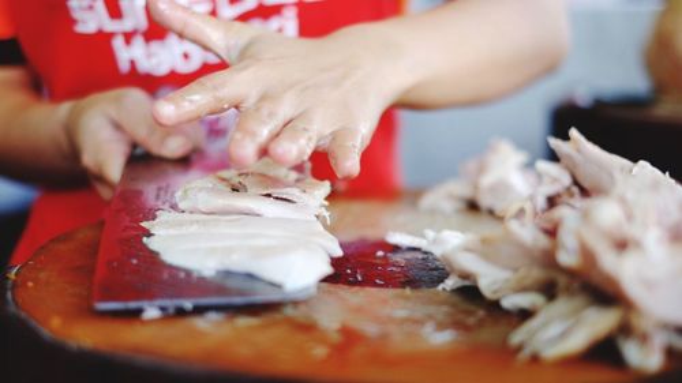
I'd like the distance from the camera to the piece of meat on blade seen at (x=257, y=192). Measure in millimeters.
Its depth is about 980 millimeters.

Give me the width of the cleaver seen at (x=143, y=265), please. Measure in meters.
roughly 0.10 meters

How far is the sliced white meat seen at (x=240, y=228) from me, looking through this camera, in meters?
The depth is 0.92 meters.

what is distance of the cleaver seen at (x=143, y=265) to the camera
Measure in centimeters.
I'd say 89 centimeters.

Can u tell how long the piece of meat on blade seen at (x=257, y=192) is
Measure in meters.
Best guess, 0.11 meters.

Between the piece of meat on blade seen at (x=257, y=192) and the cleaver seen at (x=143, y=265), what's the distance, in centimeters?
That's roughly 13 centimeters.

